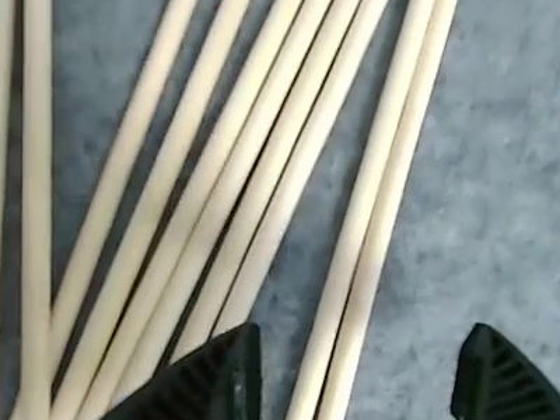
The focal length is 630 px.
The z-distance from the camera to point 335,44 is 15.3 cm.
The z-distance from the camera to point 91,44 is 15.3 cm.
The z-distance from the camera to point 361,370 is 14.5 cm.
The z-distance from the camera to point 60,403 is 14.3 cm.
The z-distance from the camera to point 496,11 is 15.4 cm.
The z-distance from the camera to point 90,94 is 15.2 cm.
